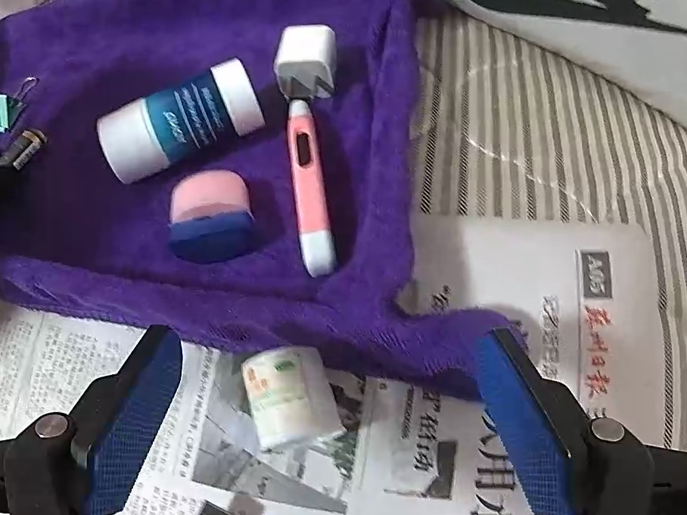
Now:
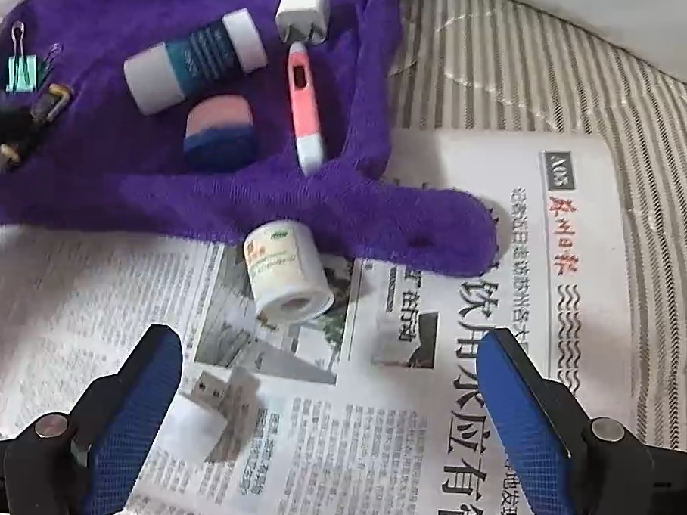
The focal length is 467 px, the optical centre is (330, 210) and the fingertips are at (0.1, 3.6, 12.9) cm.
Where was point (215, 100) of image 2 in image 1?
[205, 175]
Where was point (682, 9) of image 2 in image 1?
out of view
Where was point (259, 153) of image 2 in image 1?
[257, 242]
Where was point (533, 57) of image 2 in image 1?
[564, 121]
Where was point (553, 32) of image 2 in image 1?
[586, 88]
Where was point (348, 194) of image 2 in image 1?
[365, 329]
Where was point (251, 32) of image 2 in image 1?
[246, 89]
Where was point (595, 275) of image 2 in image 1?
[625, 398]
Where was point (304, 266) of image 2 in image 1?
[313, 404]
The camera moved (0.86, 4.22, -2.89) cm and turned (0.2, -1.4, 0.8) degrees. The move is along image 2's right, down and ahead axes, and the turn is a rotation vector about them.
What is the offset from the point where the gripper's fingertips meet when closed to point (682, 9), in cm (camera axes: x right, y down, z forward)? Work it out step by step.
Match in image 1: out of view, so can't triangulate
Depth by eye ≈ 18.4 cm
Right of the camera ≈ 19.3 cm
Down from the camera ≈ -11.0 cm
Offset = (right, down, depth) - fingertips = (19.3, -11.0, 18.4) - (0.1, 3.6, 12.9) = (19.2, -14.6, 5.5) cm
If I closed now, would that point be between the fingertips? no
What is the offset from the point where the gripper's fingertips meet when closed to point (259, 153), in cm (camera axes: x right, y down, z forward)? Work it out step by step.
Match in image 1: (257, 242)
Lens distortion: small
Corrected for the turn = (257, 242) rotated by (-0.2, 1.4, -0.8) degrees = (269, 244)
Parallax in y = 244 - 153 = 91 px
Pixels from centre = 244 - 210 = 34 px
Depth = (focal length * move down - pixels from centre * move ahead) / parallax = (467 * 4.22 - 34 * (-2.89)) / 91 = (1970.74 - (-98.26)) / 91 = 2069 / 91 = 22.7 cm
Right of the camera = (x - centre x) * depth / focal length = (259 - 330) * 22.7 / 467 = -3.5 cm
Down from the camera = (y - centre y) * depth / focal length = (153 - 210) * 22.7 / 467 = -2.8 cm
Offset = (right, down, depth) - fingertips = (-3.5, -2.8, 22.7) - (0.1, 3.6, 12.9) = (-3.6, -6.4, 9.8) cm
If I closed now, would that point be between the fingertips? no
